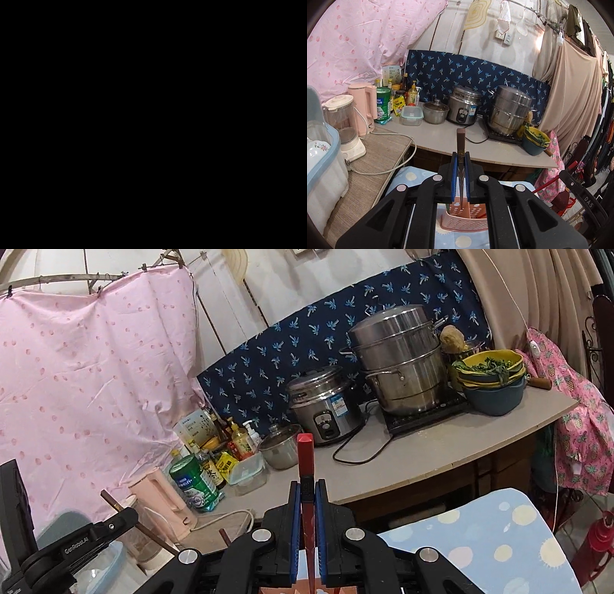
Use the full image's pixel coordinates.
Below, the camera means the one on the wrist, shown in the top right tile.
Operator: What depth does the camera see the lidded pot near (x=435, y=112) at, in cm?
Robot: 75.3 centimeters
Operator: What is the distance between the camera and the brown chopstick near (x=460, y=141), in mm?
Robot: 105 millimeters
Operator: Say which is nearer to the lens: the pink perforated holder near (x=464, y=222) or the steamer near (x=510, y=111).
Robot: The pink perforated holder
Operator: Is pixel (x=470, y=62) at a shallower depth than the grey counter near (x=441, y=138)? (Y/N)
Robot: N
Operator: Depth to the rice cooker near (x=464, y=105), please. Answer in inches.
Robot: 31.1 inches
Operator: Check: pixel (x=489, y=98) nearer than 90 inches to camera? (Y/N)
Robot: Y
